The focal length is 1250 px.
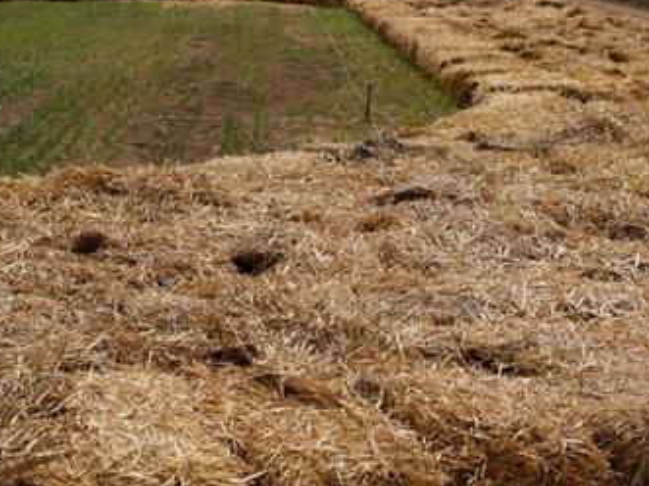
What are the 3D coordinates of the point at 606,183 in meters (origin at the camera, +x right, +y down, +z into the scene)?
(2.11, -0.45, 9.30)

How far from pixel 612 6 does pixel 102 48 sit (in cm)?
2135

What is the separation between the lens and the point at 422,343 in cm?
599

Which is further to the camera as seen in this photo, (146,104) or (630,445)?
(146,104)

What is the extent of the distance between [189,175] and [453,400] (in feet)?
13.3

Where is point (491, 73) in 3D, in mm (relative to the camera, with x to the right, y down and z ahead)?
(2324, -2365, 17365)

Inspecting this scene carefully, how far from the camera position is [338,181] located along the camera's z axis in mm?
9222

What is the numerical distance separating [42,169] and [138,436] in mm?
8186

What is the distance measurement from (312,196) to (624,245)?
218 cm

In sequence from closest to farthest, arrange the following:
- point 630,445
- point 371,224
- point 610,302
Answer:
point 630,445 → point 610,302 → point 371,224

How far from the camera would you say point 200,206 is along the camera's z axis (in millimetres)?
8204

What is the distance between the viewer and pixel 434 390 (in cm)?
545

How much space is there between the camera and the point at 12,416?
4.95 m

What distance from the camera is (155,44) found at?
81.8 feet

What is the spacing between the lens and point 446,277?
6.92m

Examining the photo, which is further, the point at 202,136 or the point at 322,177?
the point at 202,136

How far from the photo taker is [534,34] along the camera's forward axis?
75.4 feet

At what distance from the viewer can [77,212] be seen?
25.8 ft

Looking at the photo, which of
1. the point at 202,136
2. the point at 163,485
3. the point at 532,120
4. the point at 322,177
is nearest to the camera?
the point at 163,485

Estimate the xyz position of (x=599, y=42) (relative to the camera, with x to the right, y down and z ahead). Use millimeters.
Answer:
(4741, -3471, 21454)

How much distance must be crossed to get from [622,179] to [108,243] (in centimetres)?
417

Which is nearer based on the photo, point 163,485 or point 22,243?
point 163,485

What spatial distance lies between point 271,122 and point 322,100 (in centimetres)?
211
